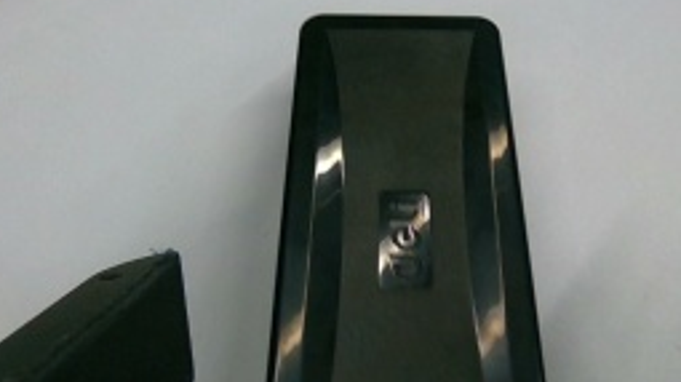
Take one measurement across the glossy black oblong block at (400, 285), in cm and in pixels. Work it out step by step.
Actual size ~ 5.0 cm
Edges: (276, 285), (530, 285)
Size in pixels = 530 - 276 = 254 px
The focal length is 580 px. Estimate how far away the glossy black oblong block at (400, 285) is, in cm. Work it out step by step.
Depth = focal length * actual size / size in pixels = 580 * 5.0 / 254 = 11.4 cm
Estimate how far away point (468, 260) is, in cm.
11.7
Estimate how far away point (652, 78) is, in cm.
18.1
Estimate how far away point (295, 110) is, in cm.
13.2
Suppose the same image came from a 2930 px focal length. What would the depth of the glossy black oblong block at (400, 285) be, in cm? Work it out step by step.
Depth = focal length * actual size / size in pixels = 2930 * 5.0 / 254 = 57.7 cm
